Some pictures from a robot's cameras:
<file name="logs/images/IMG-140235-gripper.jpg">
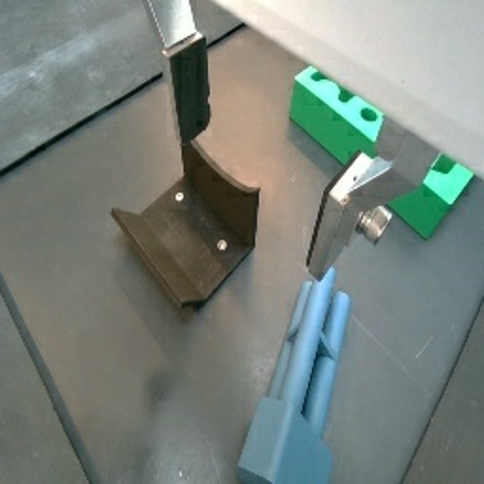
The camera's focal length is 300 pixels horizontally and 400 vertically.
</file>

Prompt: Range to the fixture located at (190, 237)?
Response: 340 millimetres.

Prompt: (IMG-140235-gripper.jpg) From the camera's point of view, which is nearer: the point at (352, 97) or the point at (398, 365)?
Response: The point at (398, 365).

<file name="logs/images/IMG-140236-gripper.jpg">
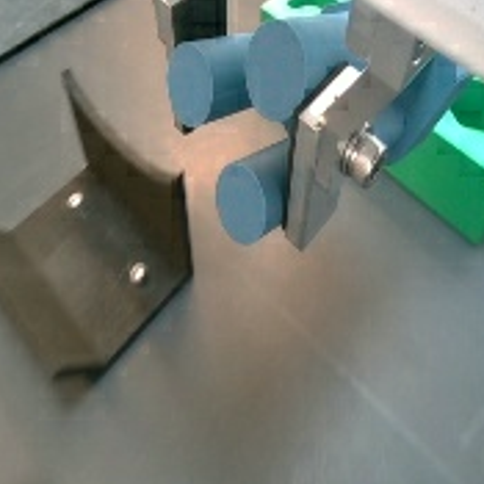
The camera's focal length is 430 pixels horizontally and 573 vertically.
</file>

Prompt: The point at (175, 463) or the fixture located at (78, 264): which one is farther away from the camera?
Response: The fixture located at (78, 264).

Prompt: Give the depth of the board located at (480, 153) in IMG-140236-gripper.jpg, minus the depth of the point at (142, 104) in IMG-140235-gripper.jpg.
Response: -162 millimetres.

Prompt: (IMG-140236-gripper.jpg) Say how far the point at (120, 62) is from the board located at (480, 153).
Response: 327 millimetres.

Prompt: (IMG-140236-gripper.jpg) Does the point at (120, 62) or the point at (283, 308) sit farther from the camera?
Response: The point at (120, 62).

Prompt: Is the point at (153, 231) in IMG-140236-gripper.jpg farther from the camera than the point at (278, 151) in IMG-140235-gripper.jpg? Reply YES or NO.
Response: NO.

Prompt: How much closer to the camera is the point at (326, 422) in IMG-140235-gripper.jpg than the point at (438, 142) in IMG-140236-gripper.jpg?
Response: 46 millimetres.

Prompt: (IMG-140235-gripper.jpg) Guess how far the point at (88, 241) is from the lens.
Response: 344 millimetres.

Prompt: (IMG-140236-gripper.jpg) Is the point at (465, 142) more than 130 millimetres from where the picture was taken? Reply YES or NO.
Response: YES.

